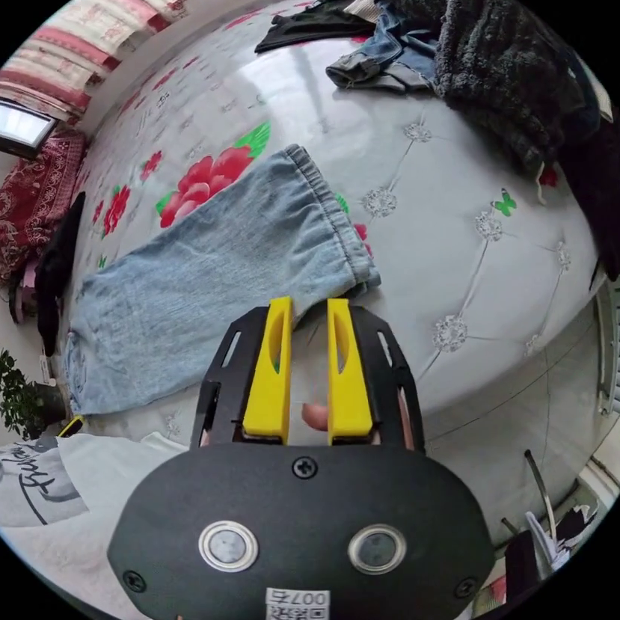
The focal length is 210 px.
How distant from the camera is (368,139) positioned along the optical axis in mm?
208

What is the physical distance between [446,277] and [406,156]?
15.0 cm

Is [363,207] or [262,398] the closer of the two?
[262,398]

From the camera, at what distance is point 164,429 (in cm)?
28.2

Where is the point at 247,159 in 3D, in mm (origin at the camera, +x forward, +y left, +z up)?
(254, 89, 222)

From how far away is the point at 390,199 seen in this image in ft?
0.661

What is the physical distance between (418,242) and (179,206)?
364mm

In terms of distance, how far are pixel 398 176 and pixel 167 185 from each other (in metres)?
0.404

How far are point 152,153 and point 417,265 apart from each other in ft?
2.087

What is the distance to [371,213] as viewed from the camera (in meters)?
0.207

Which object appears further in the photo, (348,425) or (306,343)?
(306,343)

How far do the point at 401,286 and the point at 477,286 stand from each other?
83 mm

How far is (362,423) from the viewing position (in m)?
0.062

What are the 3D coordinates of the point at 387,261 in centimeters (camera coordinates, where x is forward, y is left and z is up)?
(20.1, -7.9, 4.8)

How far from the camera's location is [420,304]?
190 mm

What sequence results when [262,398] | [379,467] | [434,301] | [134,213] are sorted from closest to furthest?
[379,467]
[262,398]
[434,301]
[134,213]

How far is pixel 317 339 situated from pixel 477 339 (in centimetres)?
16.7

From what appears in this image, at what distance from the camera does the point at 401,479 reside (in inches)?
1.67

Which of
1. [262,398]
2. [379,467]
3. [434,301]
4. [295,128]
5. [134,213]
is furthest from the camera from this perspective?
[134,213]

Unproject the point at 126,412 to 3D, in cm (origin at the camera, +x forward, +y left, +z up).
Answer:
(32.3, 40.4, -23.2)

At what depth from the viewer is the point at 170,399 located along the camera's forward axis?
278 mm

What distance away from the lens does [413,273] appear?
0.193 metres

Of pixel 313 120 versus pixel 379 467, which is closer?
pixel 379 467
